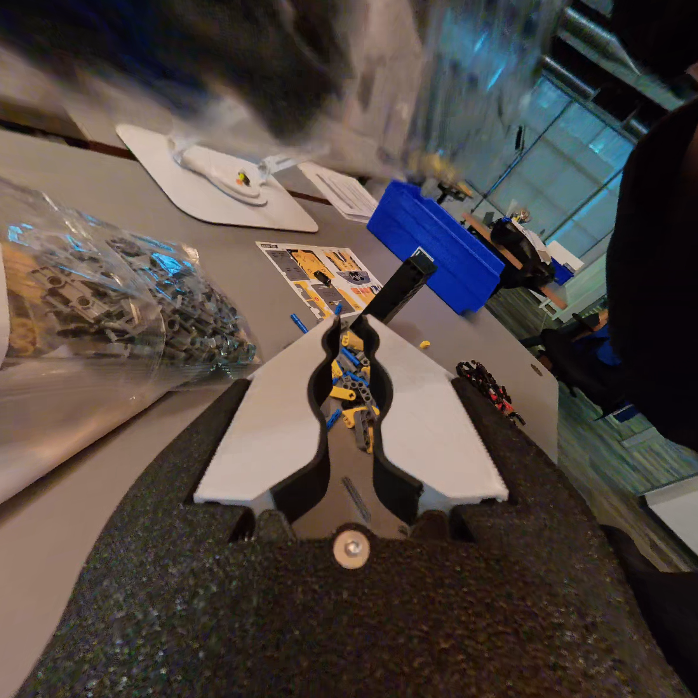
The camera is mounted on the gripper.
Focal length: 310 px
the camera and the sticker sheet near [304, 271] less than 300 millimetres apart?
no
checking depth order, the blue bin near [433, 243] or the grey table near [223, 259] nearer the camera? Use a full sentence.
Looking at the blue bin near [433, 243] and the grey table near [223, 259], the camera sits closer to the grey table.
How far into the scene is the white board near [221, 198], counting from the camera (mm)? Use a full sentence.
The white board near [221, 198] has a depth from the camera of 381 millimetres.
